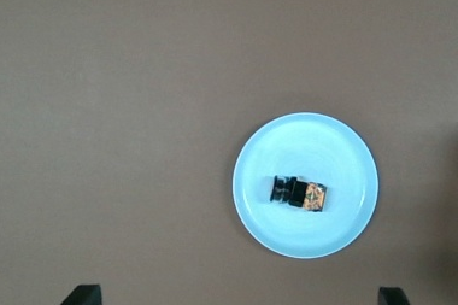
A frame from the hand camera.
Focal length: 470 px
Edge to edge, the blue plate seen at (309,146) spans 7.4 in.
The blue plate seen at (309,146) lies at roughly 24.2 in from the camera.
